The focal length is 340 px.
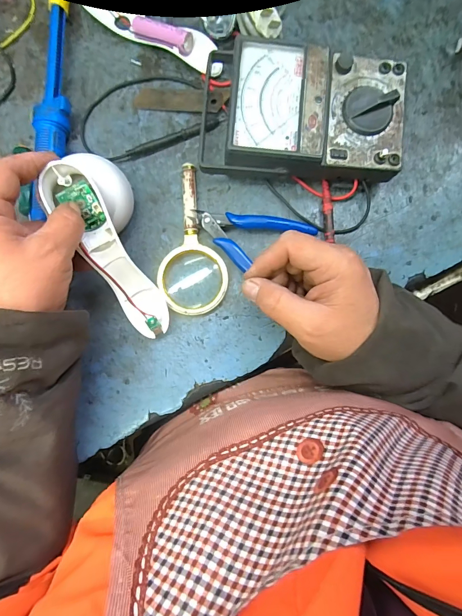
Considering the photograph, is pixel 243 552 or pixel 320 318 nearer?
pixel 243 552

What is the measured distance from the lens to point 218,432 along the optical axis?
0.260 meters

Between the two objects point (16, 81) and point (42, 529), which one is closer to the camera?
point (42, 529)

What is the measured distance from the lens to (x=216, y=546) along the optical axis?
0.178 meters

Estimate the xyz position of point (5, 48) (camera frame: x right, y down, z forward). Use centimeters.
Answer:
(-24.2, -27.8, 36.6)

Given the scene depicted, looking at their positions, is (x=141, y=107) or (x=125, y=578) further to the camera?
(x=141, y=107)

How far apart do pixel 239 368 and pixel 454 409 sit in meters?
0.184

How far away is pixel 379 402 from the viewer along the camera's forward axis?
0.261m

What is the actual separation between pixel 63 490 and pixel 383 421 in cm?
25.2

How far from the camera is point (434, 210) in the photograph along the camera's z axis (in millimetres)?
349

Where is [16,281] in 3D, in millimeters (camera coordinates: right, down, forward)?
(-142, -17, 226)

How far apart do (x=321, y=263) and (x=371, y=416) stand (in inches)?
4.36

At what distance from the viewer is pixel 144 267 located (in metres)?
0.346

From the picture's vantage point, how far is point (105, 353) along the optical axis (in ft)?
1.110

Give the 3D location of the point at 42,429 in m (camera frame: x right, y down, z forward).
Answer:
(-0.132, 0.085, 0.240)

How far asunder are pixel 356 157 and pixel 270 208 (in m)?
0.090

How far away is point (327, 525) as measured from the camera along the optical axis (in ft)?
0.496

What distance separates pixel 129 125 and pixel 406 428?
0.379 meters

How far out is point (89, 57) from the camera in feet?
1.208

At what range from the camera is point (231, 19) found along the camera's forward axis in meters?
0.338

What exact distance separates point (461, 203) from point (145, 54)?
1.205 feet

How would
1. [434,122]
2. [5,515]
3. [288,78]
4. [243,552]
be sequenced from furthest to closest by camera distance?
1. [434,122]
2. [288,78]
3. [5,515]
4. [243,552]

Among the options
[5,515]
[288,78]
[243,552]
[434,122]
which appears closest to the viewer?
[243,552]
